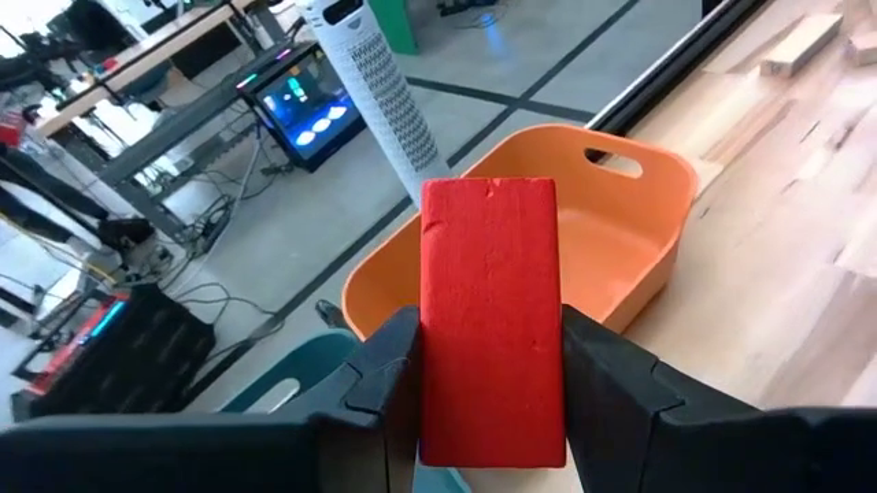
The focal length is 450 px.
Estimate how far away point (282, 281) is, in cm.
196.1
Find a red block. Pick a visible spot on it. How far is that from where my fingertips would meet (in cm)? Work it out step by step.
Where the fingertips would meet: pixel (483, 328), depth ≈ 11.0 cm
Red block: pixel (491, 317), depth ≈ 9.2 cm
Forward = object depth - fingertip depth = 9.2 - 11.0 = -1.8 cm
Right of the fingertips ≈ 0.0 cm
Down from the fingertips ≈ -0.5 cm
Straight-line distance = √(forward² + right² + down²) = √((-1.8)² + 0.0² + (-0.5)²) = 1.9 cm
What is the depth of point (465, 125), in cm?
220.6
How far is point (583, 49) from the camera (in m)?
2.248
